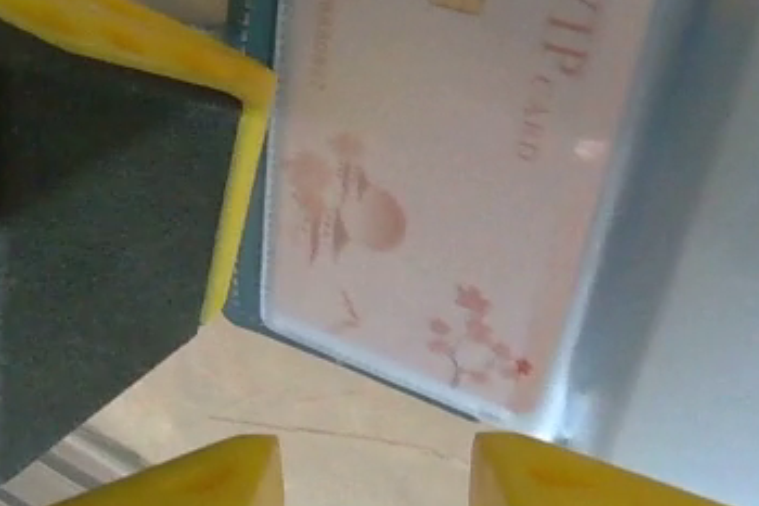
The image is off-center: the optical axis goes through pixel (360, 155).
Question: Find the displacement vector from the gripper fingertips to the pale pink credit card, in mm, with components along the camera axes, x right, y down, z forward.
Answer: [14, -53, 32]

